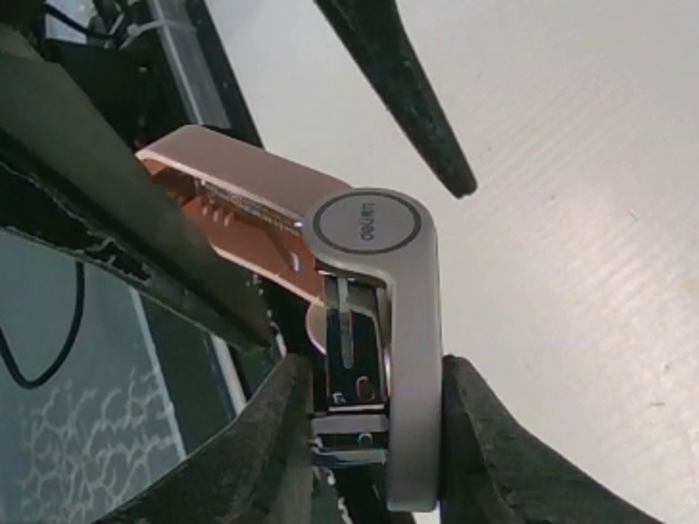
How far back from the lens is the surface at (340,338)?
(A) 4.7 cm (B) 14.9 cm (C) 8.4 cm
(B)
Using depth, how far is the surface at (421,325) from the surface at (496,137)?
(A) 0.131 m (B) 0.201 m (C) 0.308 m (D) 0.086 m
(B)
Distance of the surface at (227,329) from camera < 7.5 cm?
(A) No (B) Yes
(A)
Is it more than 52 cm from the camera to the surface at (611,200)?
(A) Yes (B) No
(B)
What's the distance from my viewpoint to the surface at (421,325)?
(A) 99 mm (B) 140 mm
(B)
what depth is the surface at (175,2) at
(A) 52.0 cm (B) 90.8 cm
(A)
